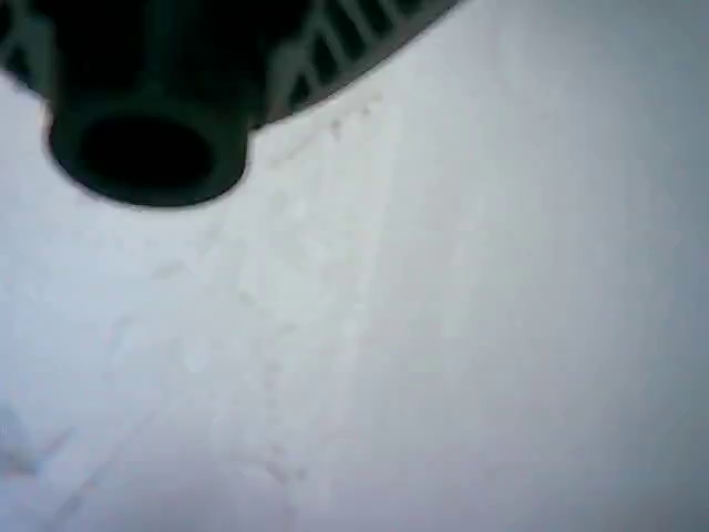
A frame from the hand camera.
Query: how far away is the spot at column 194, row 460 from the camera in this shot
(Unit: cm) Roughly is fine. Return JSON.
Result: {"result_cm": 26}
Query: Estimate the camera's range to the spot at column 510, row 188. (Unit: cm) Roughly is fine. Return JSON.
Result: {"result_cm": 20}
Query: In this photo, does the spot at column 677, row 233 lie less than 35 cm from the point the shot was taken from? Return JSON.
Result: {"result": true}
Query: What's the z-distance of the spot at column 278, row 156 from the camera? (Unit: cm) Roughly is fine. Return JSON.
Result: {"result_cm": 19}
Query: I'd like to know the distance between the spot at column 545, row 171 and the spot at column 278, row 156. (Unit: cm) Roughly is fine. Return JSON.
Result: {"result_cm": 10}
